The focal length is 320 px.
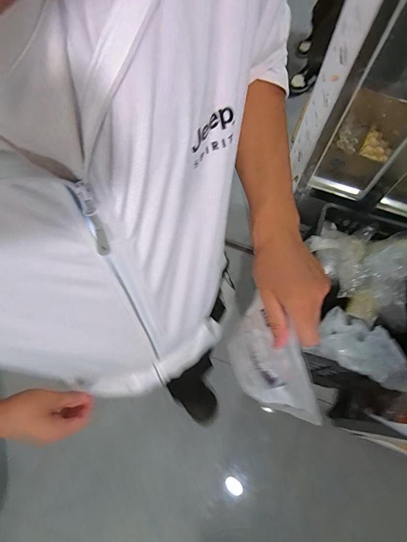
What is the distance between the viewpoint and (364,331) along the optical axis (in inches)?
33.15

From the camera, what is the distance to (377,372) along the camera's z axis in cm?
78.2

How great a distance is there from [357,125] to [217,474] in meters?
1.55

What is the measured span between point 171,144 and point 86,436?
140.1cm

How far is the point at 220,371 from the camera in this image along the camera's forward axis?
5.146ft

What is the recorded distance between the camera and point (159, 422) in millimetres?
1392

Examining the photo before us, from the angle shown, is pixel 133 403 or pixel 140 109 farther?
pixel 133 403

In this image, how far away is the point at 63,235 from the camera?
0.20 metres

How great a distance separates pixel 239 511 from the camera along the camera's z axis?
4.225 feet

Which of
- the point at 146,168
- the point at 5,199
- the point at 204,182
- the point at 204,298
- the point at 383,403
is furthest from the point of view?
the point at 383,403

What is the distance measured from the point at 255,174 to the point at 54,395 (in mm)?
398

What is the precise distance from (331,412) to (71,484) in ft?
3.50

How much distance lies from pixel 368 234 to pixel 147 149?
99.2 centimetres

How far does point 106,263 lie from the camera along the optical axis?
237 millimetres

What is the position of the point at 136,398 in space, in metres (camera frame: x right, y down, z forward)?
(-0.291, 0.554, 1.403)

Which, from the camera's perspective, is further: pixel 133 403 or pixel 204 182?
pixel 133 403

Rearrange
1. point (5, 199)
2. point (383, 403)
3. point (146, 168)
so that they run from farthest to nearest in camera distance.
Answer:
point (383, 403) > point (146, 168) > point (5, 199)

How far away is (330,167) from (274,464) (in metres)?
1.24

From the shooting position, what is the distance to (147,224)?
0.787ft

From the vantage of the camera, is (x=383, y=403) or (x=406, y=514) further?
(x=406, y=514)

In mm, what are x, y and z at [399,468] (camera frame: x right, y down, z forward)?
(800, 804, 1315)

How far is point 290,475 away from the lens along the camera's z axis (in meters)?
1.37

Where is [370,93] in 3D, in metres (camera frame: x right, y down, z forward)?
(0.650, -0.693, 1.257)
